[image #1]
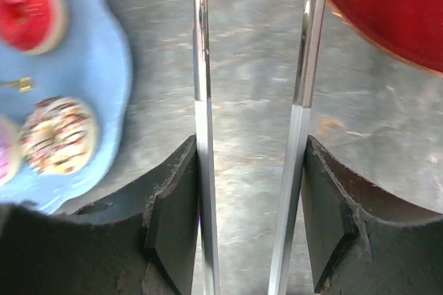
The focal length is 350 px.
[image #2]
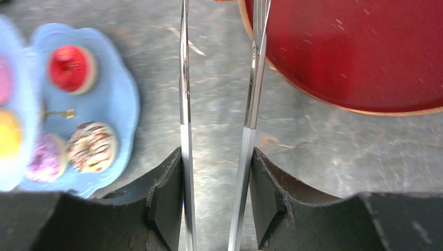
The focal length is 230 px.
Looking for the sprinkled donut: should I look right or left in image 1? left
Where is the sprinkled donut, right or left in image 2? left
